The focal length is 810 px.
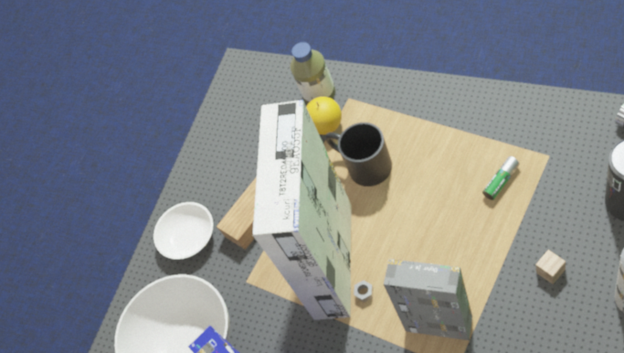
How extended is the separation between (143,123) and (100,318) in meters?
0.622

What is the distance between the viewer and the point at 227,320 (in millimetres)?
1138

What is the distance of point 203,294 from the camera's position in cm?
120.8

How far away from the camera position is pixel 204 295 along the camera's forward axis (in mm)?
1208

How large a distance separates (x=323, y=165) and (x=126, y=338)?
390 millimetres

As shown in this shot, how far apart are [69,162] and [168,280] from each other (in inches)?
54.56

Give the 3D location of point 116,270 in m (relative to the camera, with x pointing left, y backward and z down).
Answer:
(0.535, -2.233, 0.256)

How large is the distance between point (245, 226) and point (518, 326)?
432 mm

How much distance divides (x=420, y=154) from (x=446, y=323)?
31.1cm

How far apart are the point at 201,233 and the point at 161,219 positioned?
6.9 cm

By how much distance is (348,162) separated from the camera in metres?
1.220

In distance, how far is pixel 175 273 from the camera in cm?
128.0

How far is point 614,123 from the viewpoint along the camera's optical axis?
1214 mm

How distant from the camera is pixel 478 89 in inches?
51.48

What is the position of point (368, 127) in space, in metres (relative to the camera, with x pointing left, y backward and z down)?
(-0.087, -1.244, -0.075)

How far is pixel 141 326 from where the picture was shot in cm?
121.1

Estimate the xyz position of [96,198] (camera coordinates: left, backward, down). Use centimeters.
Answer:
(62.6, -237.5, 6.5)

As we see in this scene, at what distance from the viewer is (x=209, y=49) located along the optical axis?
255.6cm
